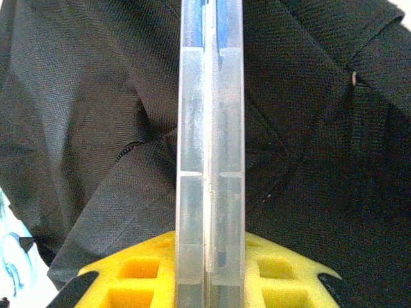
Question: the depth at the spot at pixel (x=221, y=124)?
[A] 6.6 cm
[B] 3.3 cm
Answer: [A] 6.6 cm

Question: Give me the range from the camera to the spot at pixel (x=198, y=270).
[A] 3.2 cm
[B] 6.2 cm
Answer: [B] 6.2 cm

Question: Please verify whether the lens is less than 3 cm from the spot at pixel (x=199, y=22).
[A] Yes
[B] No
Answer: [B] No

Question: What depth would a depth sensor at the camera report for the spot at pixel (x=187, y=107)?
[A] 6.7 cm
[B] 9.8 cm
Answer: [A] 6.7 cm

